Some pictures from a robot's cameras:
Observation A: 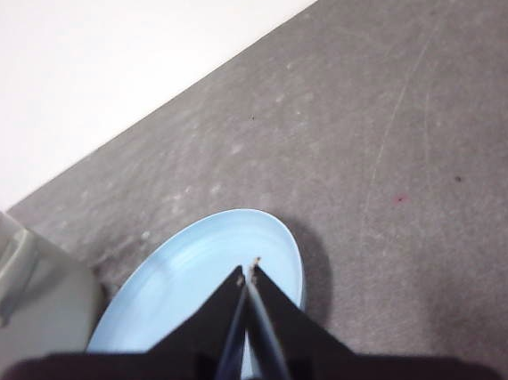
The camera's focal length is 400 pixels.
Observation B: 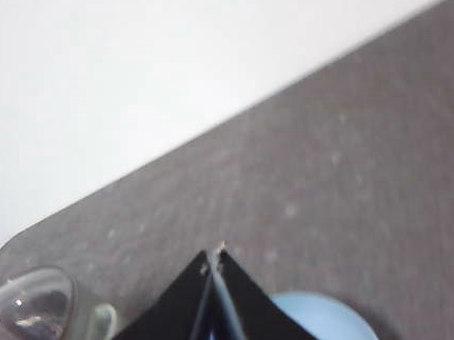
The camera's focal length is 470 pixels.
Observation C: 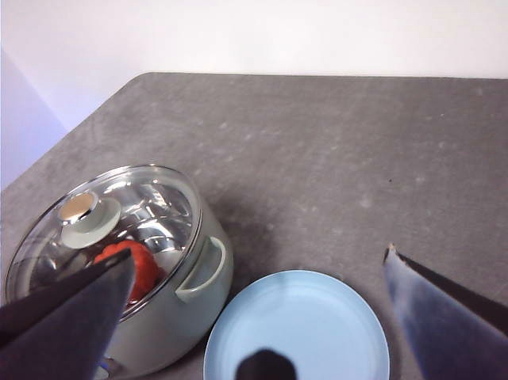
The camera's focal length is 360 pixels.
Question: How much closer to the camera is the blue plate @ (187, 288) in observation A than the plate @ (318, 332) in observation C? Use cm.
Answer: 7.1 cm

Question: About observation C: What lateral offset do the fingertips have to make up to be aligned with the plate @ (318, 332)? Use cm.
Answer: Right by 6.7 cm

